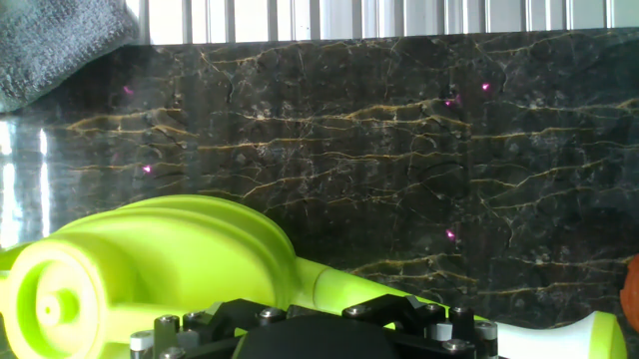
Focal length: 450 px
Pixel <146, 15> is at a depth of 42 centimeters.
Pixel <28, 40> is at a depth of 37 centimeters.
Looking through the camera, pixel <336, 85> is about 43 centimeters away.
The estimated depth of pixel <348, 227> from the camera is 43 centimeters.
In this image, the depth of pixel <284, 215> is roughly 42 centimeters.
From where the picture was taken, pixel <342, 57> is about 43 centimeters away.
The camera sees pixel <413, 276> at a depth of 43 centimeters.
